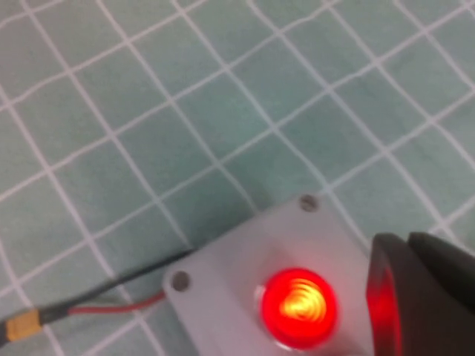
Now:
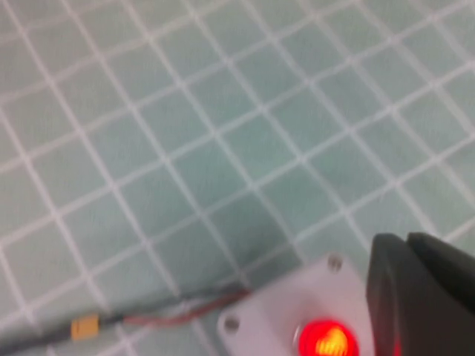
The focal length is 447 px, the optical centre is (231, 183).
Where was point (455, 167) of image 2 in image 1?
[454, 128]
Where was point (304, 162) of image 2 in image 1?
[277, 132]
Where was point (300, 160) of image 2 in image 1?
[273, 130]
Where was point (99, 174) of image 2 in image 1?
[31, 158]
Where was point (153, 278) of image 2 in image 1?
[100, 280]
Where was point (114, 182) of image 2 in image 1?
[50, 166]
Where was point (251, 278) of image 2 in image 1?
hidden
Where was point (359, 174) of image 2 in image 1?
[343, 143]
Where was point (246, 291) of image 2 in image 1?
hidden
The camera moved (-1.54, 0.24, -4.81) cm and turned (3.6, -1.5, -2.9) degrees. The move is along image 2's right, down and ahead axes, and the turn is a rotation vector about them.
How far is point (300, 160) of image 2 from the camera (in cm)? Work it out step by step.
Match in image 1: (273, 130)
Lens distortion: small
With the camera's turn undone = (273, 130) rotated by (-3.6, 1.5, 2.9) degrees = (286, 161)
Shift in x = 286 - 300 = -14 px
Pixels from centre = 286 - 231 = 55 px
Depth = (focal length * move right - pixels from centre * move ahead) / shift = (447 * (-1.54) - 55 * (-4.81)) / (-14) = (-688.38 - (-264.55)) / (-14) = -423.83 / (-14) = 30.3 cm
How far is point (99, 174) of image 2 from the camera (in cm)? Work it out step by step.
Match in image 1: (31, 158)
Lens distortion: small
With the camera's turn undone = (31, 158) rotated by (-3.6, 1.5, 2.9) degrees = (46, 177)
Shift in x = 46 - 99 = -53 px
Pixels from centre = 46 - 231 = -185 px
Depth = (focal length * move right - pixels from centre * move ahead) / shift = (447 * (-1.54) - (-185) * (-4.81)) / (-53) = (-688.38 - 889.85) / (-53) = -1578.23 / (-53) = 29.8 cm
